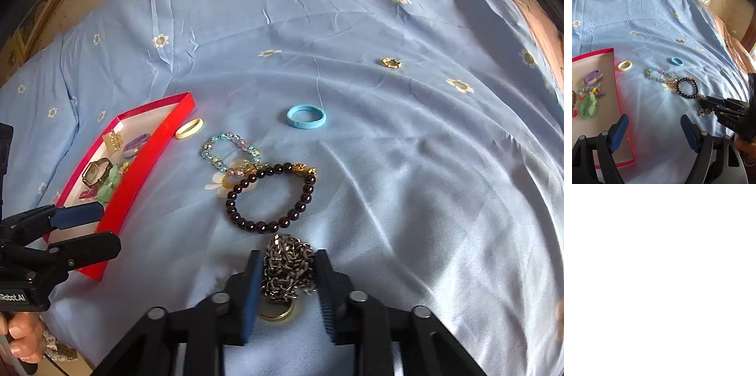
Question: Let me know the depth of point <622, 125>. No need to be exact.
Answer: Roughly 8 cm

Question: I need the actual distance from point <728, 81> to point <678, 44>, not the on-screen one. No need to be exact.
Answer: Roughly 26 cm

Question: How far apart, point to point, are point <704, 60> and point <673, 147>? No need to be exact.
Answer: Roughly 33 cm

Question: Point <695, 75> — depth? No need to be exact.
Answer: Roughly 25 cm

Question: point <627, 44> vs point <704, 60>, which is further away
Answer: Point <704, 60>

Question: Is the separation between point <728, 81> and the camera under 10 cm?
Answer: No

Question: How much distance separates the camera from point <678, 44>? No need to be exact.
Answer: Roughly 32 cm

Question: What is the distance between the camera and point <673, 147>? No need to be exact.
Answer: Roughly 13 cm

